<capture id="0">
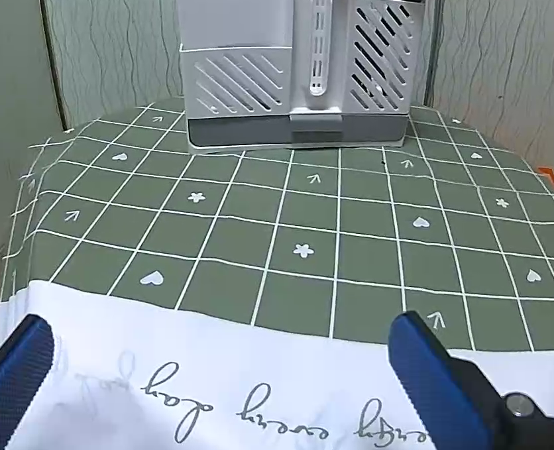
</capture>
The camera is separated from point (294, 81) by 374 mm.
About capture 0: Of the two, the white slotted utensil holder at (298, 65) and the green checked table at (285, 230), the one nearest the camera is the green checked table.
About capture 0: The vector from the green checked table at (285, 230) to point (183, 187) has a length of 104 mm.
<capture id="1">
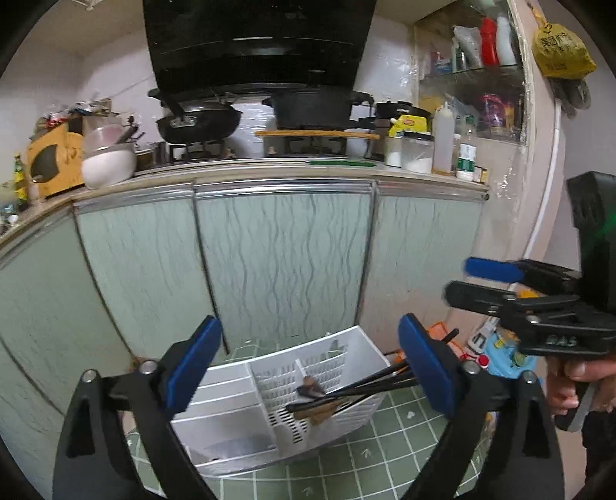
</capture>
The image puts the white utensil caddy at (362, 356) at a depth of 261 mm.
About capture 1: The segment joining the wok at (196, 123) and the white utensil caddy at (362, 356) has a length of 733 mm.
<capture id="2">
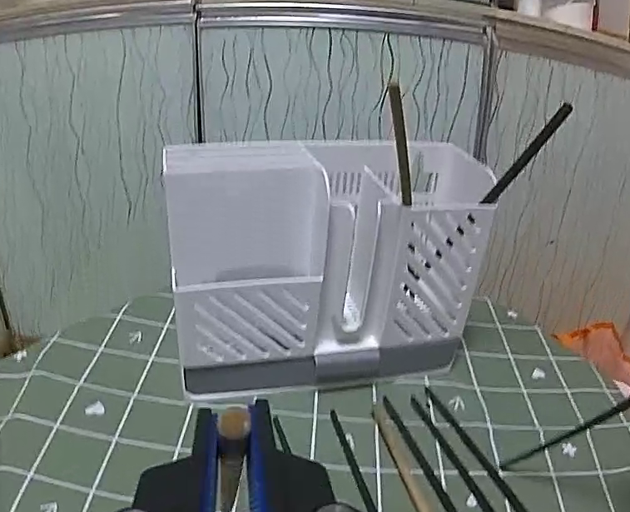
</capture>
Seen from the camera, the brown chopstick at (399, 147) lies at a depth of 305 mm.
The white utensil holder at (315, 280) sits 351 mm from the camera.
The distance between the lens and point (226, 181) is 325 mm.
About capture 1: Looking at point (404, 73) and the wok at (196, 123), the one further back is point (404, 73).
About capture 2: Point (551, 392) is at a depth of 429 mm.
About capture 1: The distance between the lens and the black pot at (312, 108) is 647 mm.
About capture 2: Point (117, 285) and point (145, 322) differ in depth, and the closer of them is point (145, 322).
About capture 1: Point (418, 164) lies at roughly 591 mm from the camera.
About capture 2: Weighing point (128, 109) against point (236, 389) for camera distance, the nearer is point (236, 389).
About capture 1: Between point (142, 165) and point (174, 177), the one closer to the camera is point (174, 177).
